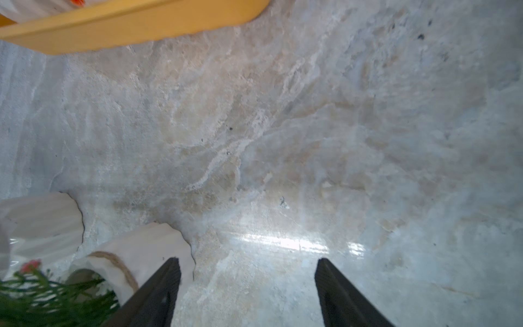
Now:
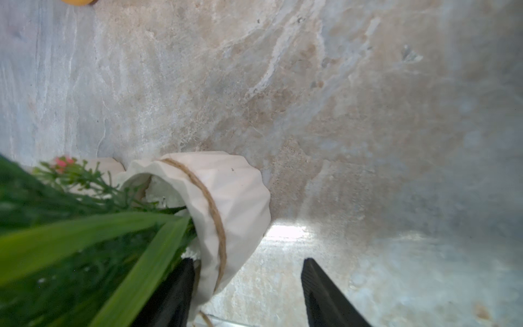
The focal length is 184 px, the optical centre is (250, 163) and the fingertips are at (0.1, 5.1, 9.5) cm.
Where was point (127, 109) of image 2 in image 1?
[87, 157]
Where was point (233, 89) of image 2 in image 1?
[178, 179]
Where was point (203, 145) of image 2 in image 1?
[150, 211]
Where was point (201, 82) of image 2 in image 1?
[155, 163]
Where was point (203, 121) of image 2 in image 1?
[153, 193]
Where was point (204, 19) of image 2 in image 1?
[163, 118]
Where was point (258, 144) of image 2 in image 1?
[190, 224]
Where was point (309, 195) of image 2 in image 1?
[219, 270]
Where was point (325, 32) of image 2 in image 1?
[242, 168]
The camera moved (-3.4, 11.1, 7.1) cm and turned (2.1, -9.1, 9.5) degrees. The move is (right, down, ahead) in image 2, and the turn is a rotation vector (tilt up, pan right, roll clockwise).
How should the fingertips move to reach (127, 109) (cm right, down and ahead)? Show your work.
Match in image 1: (87, 157)
Lens distortion: small
Without the rotation = (87, 157) rotated by (-2.1, 9.1, -9.5) degrees = (134, 186)
Shift in y = 186 - 109 = 77 px
Pixels from centre = 186 - 163 = 23 px
Depth = (focal length × move down - pixels from centre × move ahead) / shift = (184 × 11.1 - 23 × 7.1) / 77 = (2042.4 - 163.3) / 77 = 1879.1 / 77 = 24.4 cm
Right of the camera ≈ -16.3 cm
Down from the camera ≈ -6.7 cm
Offset = (right, down, depth) - fingertips = (-16.3, -6.7, 24.4) - (0.1, 5.1, 9.5) = (-16.4, -11.8, 14.9) cm
Between the fingers? no
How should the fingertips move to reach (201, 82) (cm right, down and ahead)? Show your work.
Match in image 1: (155, 163)
Lens distortion: small
Without the rotation = (155, 163) rotated by (-2.1, 9.1, -9.5) degrees = (191, 182)
Shift in y = 182 - 82 = 100 px
Pixels from centre = 182 - 163 = 19 px
Depth = (focal length × move down - pixels from centre × move ahead) / shift = (184 × 11.1 - 19 × 7.1) / 100 = (2042.4 - 134.9) / 100 = 1907.5 / 100 = 19.1 cm
Right of the camera ≈ -5.1 cm
Down from the camera ≈ -7.8 cm
Offset = (right, down, depth) - fingertips = (-5.1, -7.8, 19.1) - (0.1, 5.1, 9.5) = (-5.2, -12.9, 9.6) cm
Between the fingers? no
